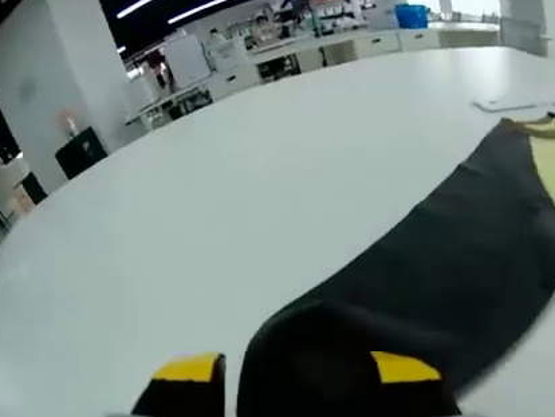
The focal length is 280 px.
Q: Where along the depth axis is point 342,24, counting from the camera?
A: 4795 mm
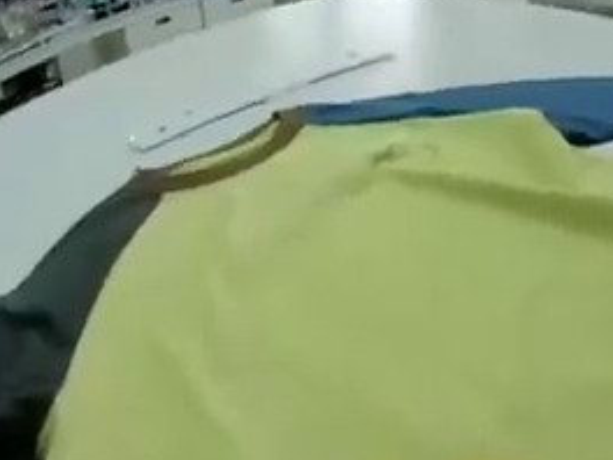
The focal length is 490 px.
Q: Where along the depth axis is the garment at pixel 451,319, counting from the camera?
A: 180 mm
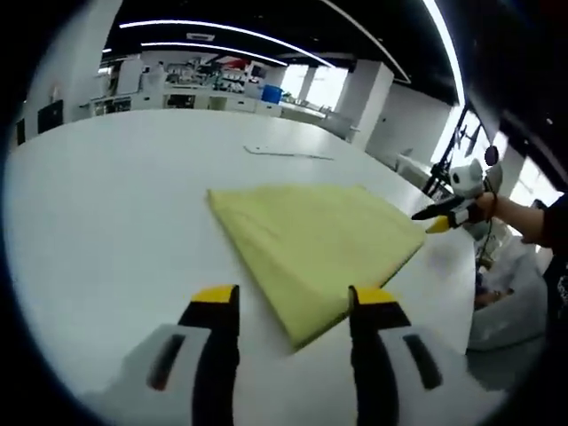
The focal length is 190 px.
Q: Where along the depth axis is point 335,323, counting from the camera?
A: 146 mm
